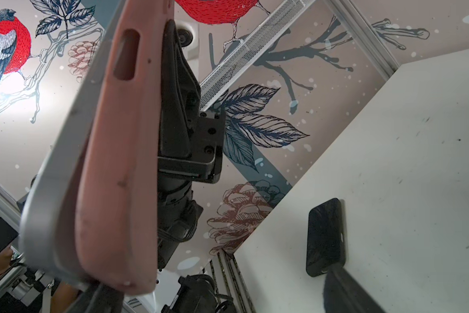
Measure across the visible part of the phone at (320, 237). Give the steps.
Physical span ≈ 7.2 cm
Endpoints: (307, 237), (344, 237)
Span in the image = 344 - 307 = 37 px
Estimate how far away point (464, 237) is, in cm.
33.7
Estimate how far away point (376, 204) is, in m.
0.481
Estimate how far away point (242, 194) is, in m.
0.798
